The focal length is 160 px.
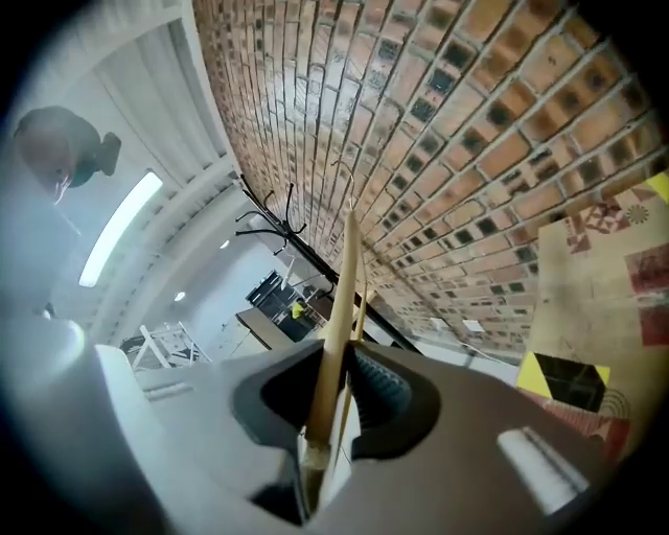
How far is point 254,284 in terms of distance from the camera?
204.53 inches

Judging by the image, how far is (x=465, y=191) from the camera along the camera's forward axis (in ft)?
0.980

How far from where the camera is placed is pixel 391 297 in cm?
112.1

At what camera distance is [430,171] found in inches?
13.02

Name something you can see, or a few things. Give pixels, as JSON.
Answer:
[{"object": "hanger", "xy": [342, 304]}]

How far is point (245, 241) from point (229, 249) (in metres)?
0.647

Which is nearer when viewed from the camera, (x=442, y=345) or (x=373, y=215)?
(x=373, y=215)

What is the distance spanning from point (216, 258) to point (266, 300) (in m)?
2.396

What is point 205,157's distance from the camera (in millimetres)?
1286

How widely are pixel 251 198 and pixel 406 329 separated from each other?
1716mm

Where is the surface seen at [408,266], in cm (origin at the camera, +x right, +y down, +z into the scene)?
(33.0, 1.5, 70.3)

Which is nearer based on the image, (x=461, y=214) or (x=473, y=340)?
(x=461, y=214)

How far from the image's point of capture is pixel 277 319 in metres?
5.623

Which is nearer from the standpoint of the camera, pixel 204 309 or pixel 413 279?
pixel 413 279

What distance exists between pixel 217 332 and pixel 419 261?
3317 millimetres

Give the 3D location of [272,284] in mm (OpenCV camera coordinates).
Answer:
(-2403, 774, 5562)

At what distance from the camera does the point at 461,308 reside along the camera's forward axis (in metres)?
0.614

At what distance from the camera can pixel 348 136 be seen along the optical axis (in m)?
0.403
